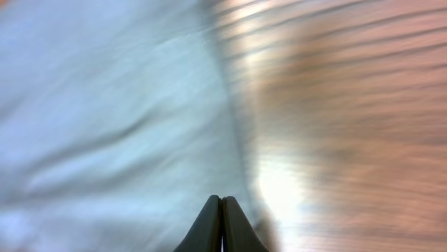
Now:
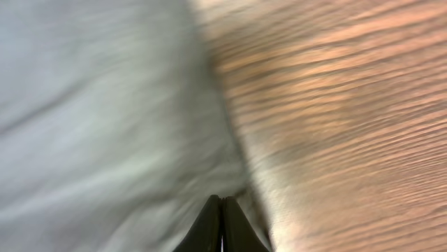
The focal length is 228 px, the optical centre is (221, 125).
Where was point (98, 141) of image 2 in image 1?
[204, 156]
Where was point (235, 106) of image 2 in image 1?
[341, 173]
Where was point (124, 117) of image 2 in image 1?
[236, 146]
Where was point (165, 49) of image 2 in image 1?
[299, 107]
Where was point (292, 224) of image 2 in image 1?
out of view
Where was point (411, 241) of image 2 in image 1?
out of view
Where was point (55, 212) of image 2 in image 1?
[144, 193]
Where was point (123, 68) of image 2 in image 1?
[253, 110]
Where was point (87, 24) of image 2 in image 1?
[238, 66]
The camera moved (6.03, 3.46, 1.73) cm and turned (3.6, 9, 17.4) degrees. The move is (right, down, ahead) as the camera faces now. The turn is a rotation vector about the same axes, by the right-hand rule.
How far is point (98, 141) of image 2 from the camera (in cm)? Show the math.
In image 1: (204, 156)
Lens distortion: small
Without the rotation = (204, 156) rotated by (-3.6, -9, -17.4) degrees = (180, 181)
Disparity in x = 180 - 98 = 82 px
Pixels from centre = 180 - 221 = -41 px
Depth = (focal length × move right - pixels from centre × move ahead) / disparity = (228 × 6.03 - (-41) × 1.73) / 82 = (1374.84 - (-70.93)) / 82 = 1445.77 / 82 = 17.6 cm
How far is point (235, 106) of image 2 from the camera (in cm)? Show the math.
In image 1: (341, 173)
Lens distortion: small
Without the rotation = (341, 173) rotated by (-3.6, -9, -17.4) degrees = (310, 153)
Disparity in x = 310 - 235 = 75 px
Pixels from centre = 310 - 221 = 89 px
Depth = (focal length × move right - pixels from centre × move ahead) / disparity = (228 × 6.03 - 89 × 1.73) / 75 = (1374.84 - 153.97) / 75 = 1220.87 / 75 = 16.3 cm
